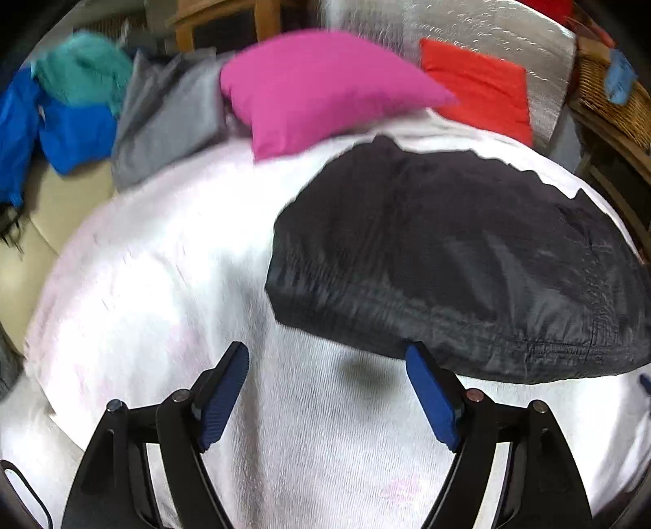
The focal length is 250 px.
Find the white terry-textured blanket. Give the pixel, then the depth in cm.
column 171, row 285, 20 centimetres
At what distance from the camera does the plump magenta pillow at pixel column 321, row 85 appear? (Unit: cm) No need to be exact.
30 centimetres
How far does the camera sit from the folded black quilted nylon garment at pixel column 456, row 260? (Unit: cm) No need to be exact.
13 centimetres
